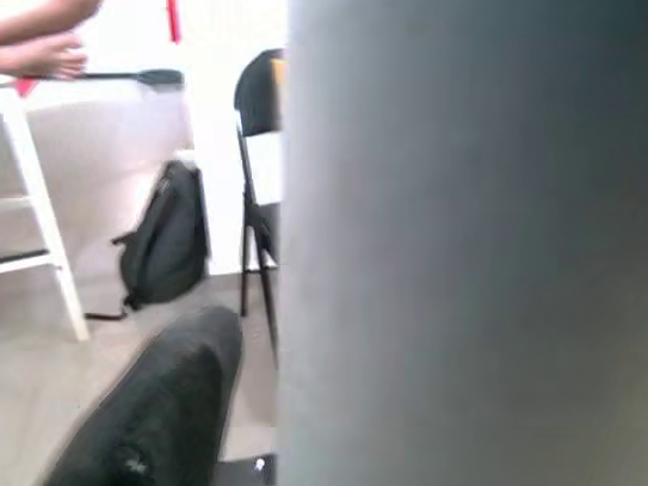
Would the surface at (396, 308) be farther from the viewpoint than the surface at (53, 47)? no
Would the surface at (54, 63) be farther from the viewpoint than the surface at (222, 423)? yes
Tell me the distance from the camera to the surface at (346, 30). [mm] 51 mm
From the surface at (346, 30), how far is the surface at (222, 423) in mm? 57 mm
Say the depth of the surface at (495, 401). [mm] 63 mm
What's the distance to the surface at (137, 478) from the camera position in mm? 60 mm
